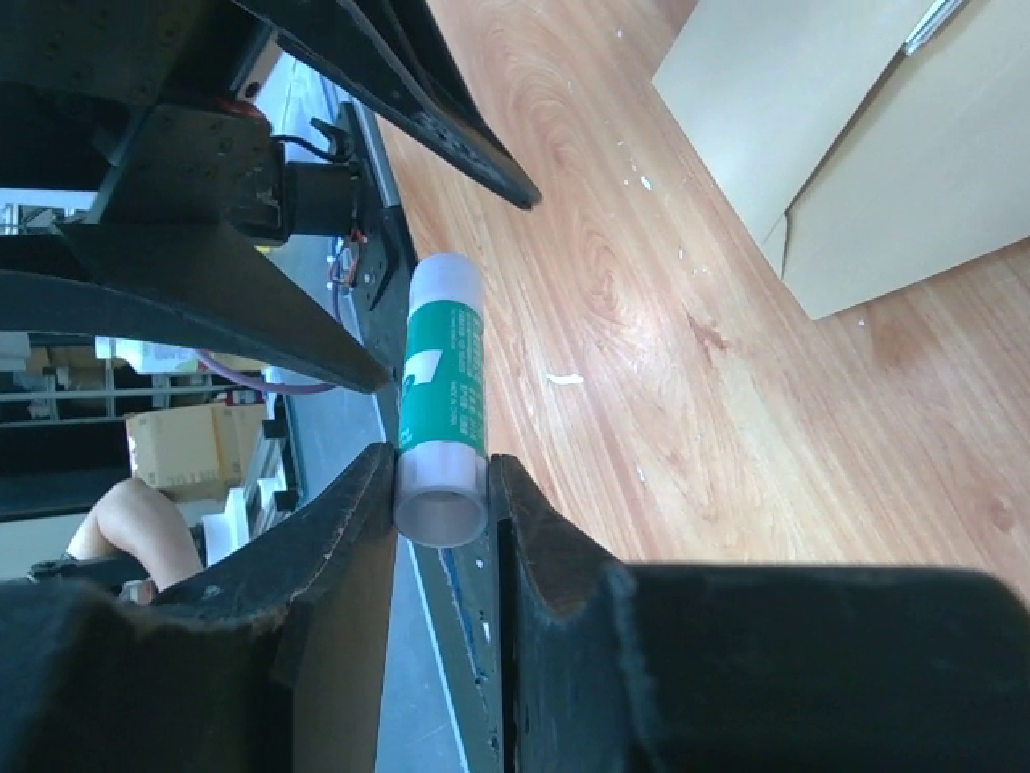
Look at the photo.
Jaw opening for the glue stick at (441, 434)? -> 1.8 centimeters.
